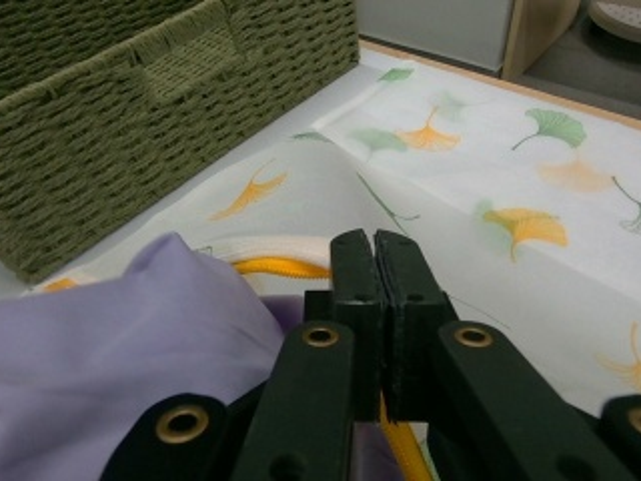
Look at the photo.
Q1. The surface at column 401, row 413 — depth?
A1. 79 mm

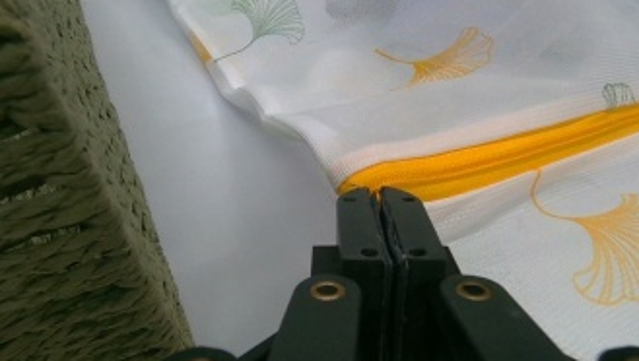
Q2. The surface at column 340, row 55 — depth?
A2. 250 mm

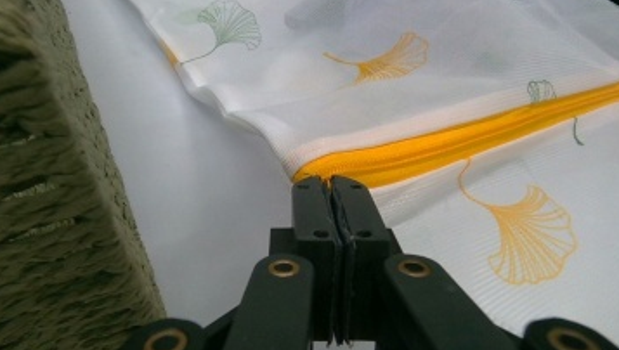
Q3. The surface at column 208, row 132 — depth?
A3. 214 mm

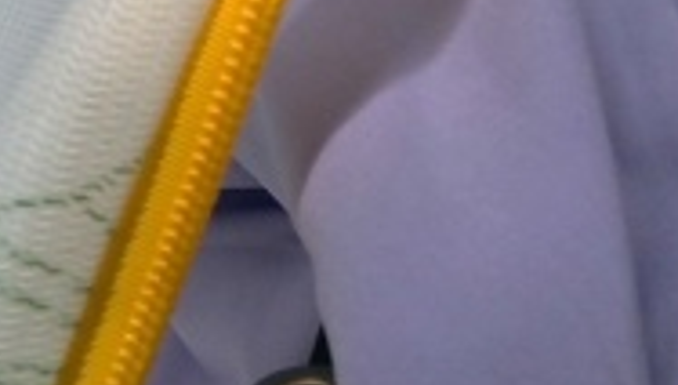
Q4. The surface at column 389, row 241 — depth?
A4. 67 mm

